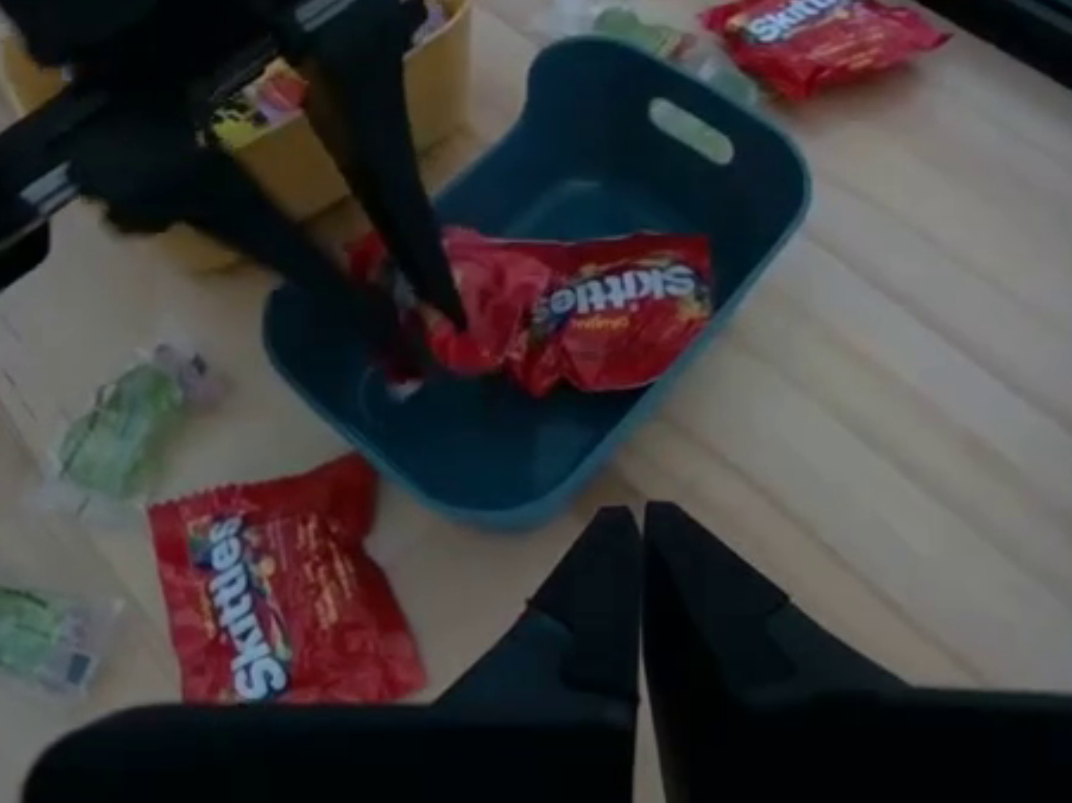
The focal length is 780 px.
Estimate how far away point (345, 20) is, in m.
0.168
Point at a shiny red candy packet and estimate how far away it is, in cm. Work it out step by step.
Location: (286, 621)
Edges: (169, 626), (383, 574)
Size in the image = sqrt((383 - 169)^2 + (626 - 574)^2) = 220 px
Physical size: about 6.8 cm
Distance = focal length * physical size / size in the image = 780 * 6.8 / 220 = 24.1 cm
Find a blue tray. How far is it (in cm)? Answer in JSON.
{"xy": [493, 452], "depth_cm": 25.9}
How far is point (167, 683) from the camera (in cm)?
23.4
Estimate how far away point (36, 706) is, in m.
0.231
